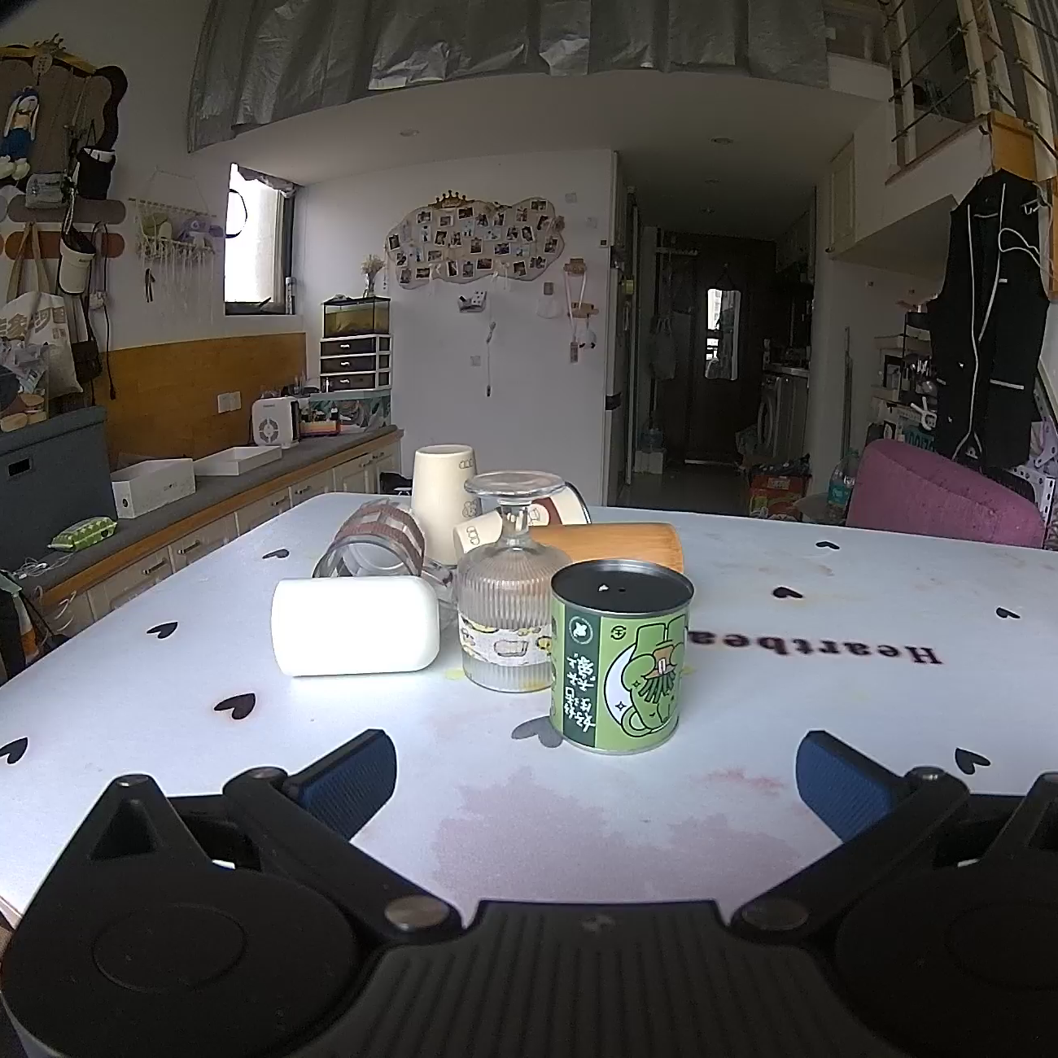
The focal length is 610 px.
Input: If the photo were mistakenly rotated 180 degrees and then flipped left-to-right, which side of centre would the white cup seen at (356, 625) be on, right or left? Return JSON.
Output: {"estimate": "left"}
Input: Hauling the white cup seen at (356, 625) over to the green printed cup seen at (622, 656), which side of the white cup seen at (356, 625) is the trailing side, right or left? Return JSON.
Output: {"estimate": "left"}
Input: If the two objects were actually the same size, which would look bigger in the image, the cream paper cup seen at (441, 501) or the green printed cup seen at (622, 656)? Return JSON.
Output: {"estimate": "the green printed cup"}
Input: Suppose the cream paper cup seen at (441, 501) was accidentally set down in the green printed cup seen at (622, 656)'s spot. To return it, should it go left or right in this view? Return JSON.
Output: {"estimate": "left"}
